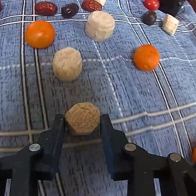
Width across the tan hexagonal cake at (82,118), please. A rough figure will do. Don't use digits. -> Three centimetres.
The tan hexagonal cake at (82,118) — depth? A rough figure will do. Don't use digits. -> Eleven centimetres.
